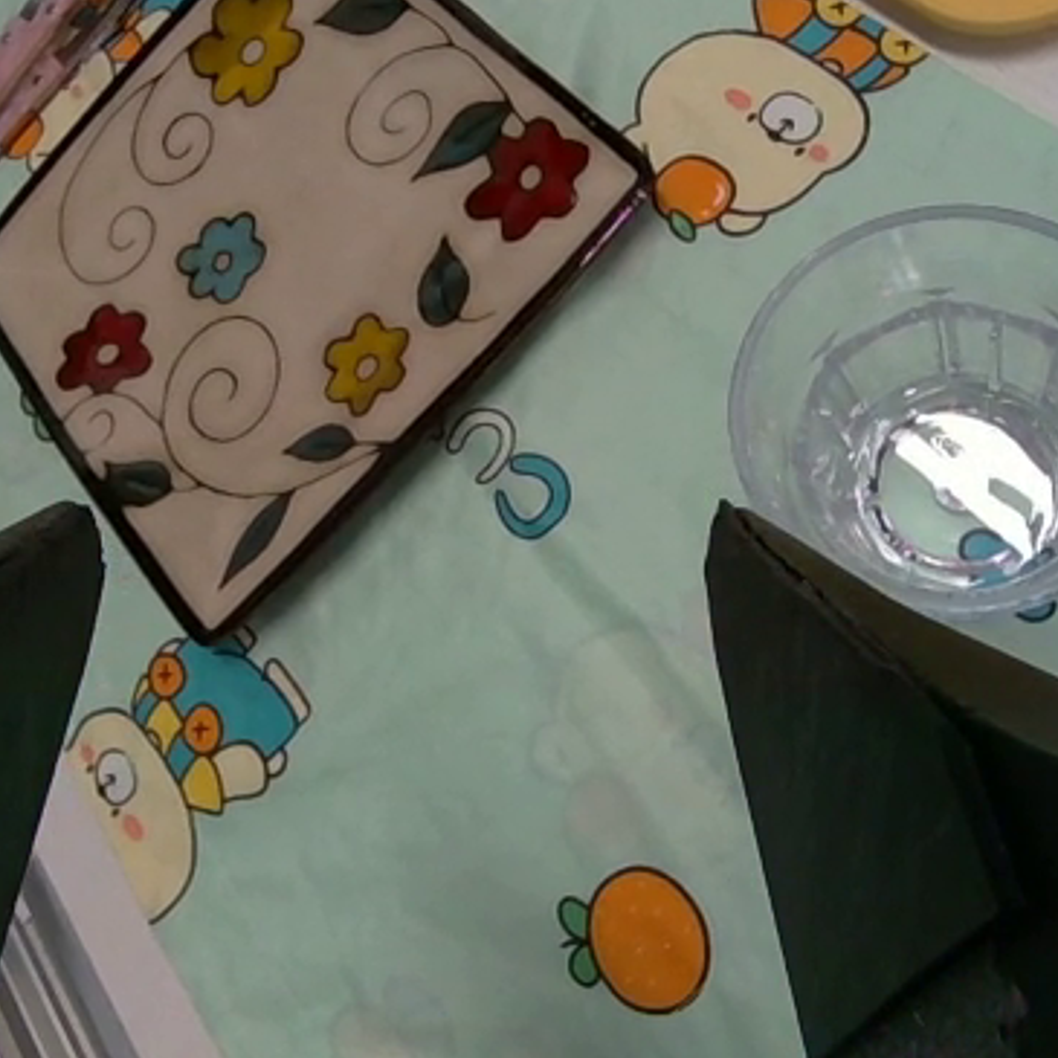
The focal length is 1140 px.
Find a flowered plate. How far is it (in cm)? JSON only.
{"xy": [328, 189], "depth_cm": 40.5}
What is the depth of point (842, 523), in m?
0.30
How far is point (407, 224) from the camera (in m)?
0.39
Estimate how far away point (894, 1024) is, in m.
0.09
